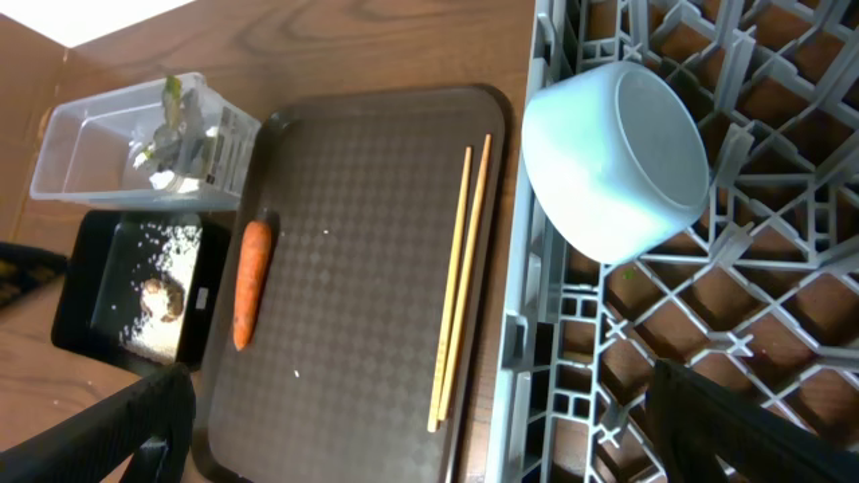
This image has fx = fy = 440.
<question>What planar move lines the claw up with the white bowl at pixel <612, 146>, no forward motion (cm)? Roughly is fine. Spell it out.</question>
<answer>nine centimetres right, two centimetres up</answer>
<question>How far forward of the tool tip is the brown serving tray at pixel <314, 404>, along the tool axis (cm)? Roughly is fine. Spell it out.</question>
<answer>twenty-three centimetres</answer>
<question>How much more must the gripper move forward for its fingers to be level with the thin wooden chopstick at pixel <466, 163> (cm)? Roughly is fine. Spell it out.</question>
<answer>thirty centimetres</answer>
